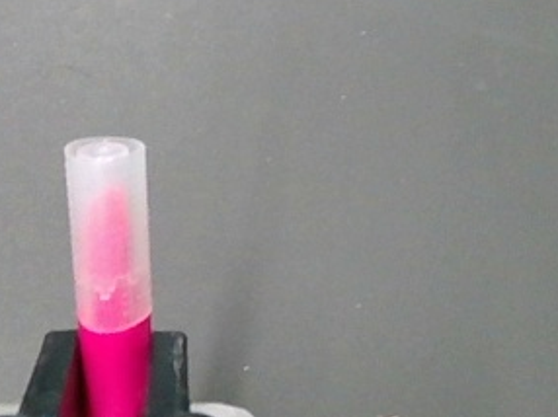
From where the picture was taken, the pink marker located at [112, 275] is about 143 mm away.
In this image, the point at [274, 174] is behind the point at [123, 273] by roughly 236 mm.
The distance between the lens and the point at [289, 82] is 410 mm.
Looking through the camera, the point at [320, 96] is about 411 mm away.
As far as I can tell, the point at [303, 416] is 327 mm from the camera.
The actual distance between the pink marker located at [112, 275] and the point at [449, 240] is close to 267 mm.
